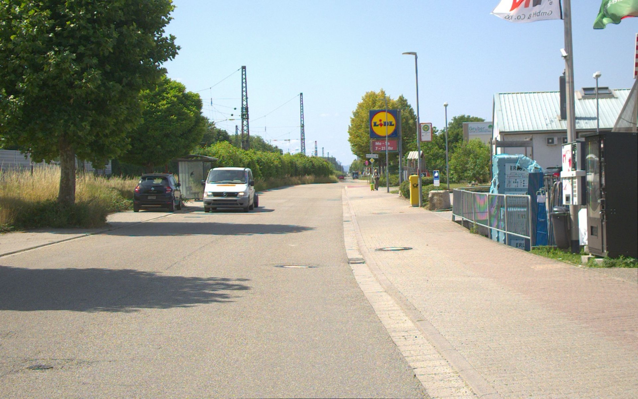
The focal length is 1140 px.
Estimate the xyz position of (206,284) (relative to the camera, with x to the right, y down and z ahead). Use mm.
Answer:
(-1609, 1290, 16544)

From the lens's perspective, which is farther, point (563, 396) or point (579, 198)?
point (579, 198)

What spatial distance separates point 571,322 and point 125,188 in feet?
130

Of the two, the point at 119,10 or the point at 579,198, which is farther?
the point at 119,10

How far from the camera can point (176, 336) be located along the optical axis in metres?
11.1

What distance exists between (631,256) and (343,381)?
9.35 metres

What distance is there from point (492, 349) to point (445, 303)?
3468 millimetres

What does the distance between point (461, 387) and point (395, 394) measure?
0.54 metres

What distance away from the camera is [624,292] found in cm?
1369

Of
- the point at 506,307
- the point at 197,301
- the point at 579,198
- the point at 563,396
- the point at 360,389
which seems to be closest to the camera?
the point at 563,396

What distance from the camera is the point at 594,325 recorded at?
11.0 m

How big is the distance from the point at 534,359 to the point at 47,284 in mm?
9213

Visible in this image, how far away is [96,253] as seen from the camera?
75.3 ft

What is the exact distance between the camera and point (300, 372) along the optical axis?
9.06 metres

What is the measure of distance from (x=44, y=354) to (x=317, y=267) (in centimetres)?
1018

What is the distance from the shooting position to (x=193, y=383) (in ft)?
27.9

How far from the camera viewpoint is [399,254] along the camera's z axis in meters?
22.0

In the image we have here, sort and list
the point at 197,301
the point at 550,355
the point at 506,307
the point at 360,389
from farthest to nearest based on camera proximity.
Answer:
the point at 197,301
the point at 506,307
the point at 550,355
the point at 360,389

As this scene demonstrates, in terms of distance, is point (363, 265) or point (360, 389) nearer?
point (360, 389)

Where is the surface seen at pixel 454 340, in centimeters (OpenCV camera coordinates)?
(128, 134, 1059)

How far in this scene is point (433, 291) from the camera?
1499 centimetres

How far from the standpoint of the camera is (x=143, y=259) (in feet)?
69.5

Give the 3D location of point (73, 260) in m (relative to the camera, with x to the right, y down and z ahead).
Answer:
(-4.47, 1.19, 20.90)
